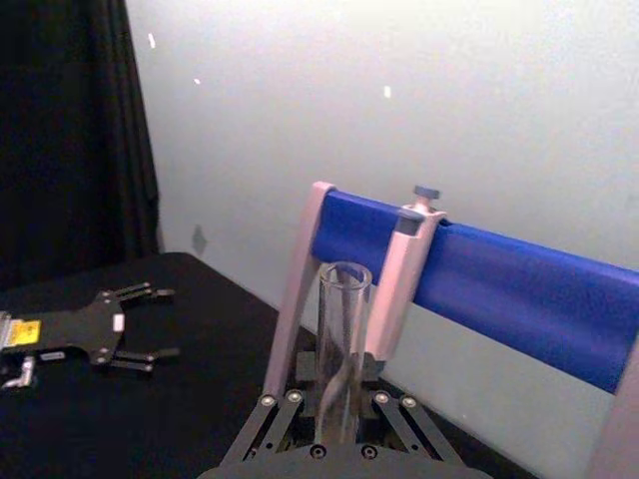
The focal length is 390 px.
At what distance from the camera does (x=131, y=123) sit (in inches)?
34.98

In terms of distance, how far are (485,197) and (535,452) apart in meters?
0.266

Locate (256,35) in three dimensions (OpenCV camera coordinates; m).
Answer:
(-0.088, -0.295, 0.563)

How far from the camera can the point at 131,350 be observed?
0.571 meters

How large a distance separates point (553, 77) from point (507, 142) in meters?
0.060

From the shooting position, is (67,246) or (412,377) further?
(67,246)

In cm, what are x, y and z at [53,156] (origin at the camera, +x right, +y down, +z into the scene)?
(-57.4, -18.3, 84.8)

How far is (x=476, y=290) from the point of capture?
27.2cm

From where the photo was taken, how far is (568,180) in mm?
323

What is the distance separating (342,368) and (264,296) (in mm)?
595

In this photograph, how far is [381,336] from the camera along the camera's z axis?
29.6cm

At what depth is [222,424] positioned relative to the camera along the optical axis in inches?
17.52

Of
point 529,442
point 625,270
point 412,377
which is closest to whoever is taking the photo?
point 625,270

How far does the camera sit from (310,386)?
0.460ft

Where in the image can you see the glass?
(342, 339)

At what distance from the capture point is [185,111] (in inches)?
30.32

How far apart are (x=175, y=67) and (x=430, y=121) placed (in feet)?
1.870

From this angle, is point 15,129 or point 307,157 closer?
point 307,157
